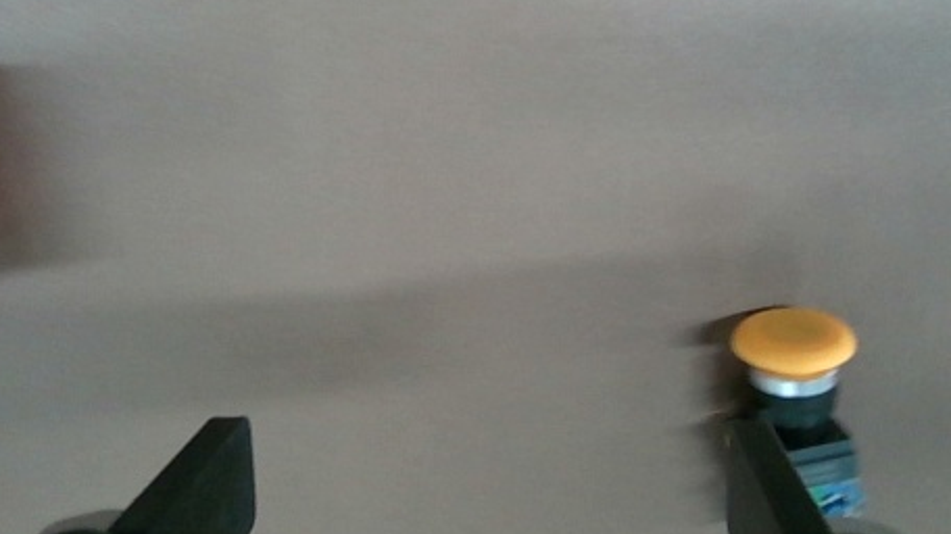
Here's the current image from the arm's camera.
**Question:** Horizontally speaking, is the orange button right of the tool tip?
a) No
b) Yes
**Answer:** b)

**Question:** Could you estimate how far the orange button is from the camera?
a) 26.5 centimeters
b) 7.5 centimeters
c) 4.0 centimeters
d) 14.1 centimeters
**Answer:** a)

